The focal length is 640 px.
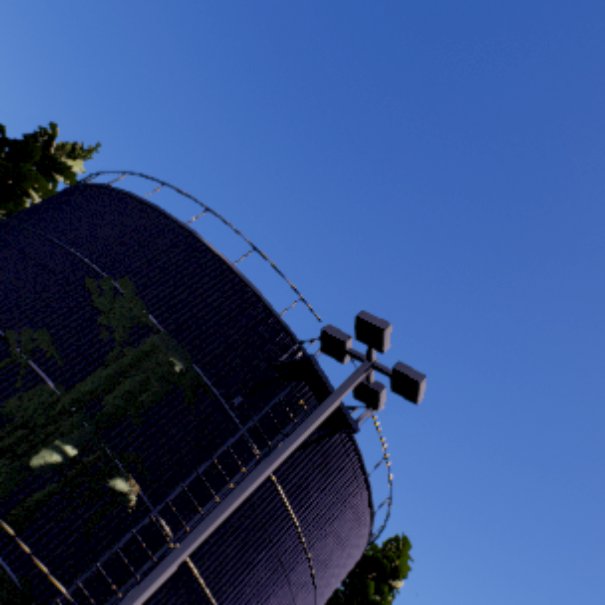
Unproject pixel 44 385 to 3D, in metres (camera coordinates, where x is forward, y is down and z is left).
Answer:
(15.38, 2.01, 6.30)

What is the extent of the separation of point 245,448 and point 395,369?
6.21m

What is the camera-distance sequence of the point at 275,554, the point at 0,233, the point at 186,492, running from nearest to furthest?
the point at 186,492 → the point at 275,554 → the point at 0,233

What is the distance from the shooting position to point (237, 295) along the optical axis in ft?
60.7

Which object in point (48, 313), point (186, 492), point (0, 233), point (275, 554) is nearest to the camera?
point (186, 492)

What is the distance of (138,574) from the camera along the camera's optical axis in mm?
14643

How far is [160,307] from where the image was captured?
1747 cm

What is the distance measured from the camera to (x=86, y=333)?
649 inches

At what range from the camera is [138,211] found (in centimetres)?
1980

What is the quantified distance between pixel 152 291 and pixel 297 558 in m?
8.69

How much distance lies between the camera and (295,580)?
18619mm

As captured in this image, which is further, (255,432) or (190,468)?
(255,432)

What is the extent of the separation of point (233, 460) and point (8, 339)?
650 centimetres

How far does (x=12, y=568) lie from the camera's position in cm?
1354

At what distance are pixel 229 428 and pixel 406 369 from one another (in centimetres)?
631

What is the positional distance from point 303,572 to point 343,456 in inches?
138

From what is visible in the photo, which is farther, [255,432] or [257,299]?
[257,299]

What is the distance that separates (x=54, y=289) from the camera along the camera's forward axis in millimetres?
17187

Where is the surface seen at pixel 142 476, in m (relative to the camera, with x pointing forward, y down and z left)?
(15.39, 4.21, 3.91)

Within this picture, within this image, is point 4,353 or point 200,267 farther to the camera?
point 200,267

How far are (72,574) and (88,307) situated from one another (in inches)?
258

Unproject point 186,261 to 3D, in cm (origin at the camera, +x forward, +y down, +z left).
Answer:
(1861, -119, 347)

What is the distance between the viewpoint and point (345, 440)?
1945 centimetres
